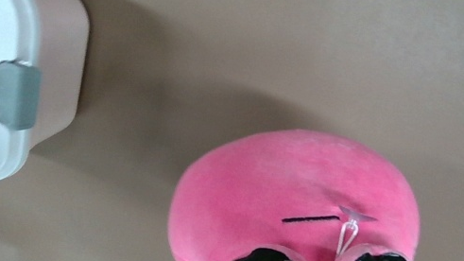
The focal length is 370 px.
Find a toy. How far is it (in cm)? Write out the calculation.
Location: (295, 200)
Edge pixels: (169, 215), (414, 258)
Size in the image = sqrt((414 - 169)^2 + (258 - 215)^2) = 249 px
Physical size: about 15.9 cm
Distance = focal length * physical size / size in the image = 370 * 15.9 / 249 = 23.6 cm
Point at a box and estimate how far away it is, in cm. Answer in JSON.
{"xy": [22, 49], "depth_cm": 33.5}
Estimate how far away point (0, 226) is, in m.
0.601
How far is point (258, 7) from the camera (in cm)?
44.3
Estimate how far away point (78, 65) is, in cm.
45.9
